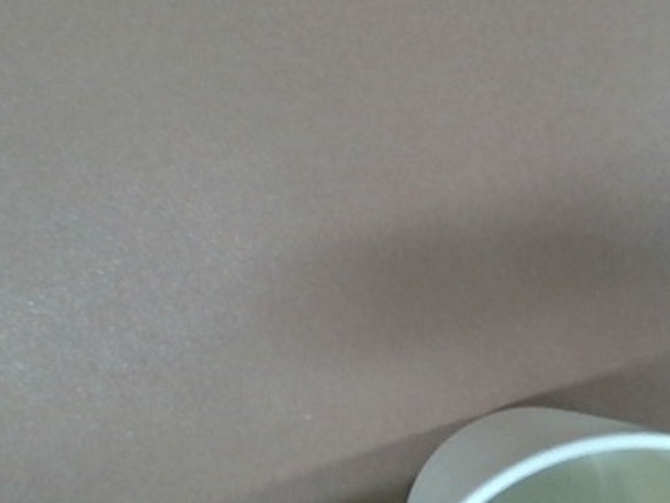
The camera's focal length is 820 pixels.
From where this photo was taken, how far away is point x=226, y=205?
Options: 195 millimetres | 329 millimetres
Answer:
195 millimetres
From where this photo was taken, how far away is point x=525, y=432?
Options: 145 millimetres | 234 millimetres | 375 millimetres | 603 millimetres
Answer:
145 millimetres
From where this photo was taken, how far away is point x=614, y=70?
Options: 190 millimetres | 863 millimetres | 405 millimetres
Answer:
190 millimetres
From where this photo was taken, how far away is point x=430, y=106?
Options: 193 millimetres | 103 millimetres | 359 millimetres | 55 millimetres
Answer:
193 millimetres
